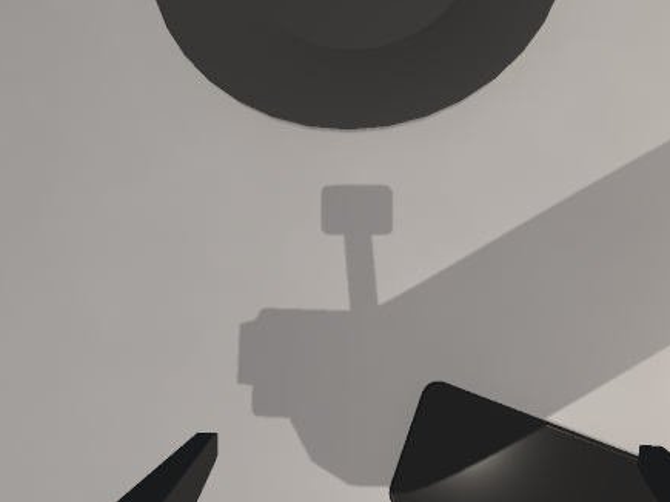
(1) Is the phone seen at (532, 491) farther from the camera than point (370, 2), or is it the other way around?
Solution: Point (370, 2) is the farther one.
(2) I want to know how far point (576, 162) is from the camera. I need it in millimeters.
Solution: It's about 322 mm away.
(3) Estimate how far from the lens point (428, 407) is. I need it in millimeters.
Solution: 309 mm from the camera.
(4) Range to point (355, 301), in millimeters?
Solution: It's about 330 mm away.
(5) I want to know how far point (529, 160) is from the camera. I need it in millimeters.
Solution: I'd estimate 326 mm.
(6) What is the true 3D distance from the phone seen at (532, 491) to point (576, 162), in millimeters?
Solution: Looks like 184 mm.
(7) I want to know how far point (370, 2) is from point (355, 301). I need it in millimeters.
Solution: ~188 mm
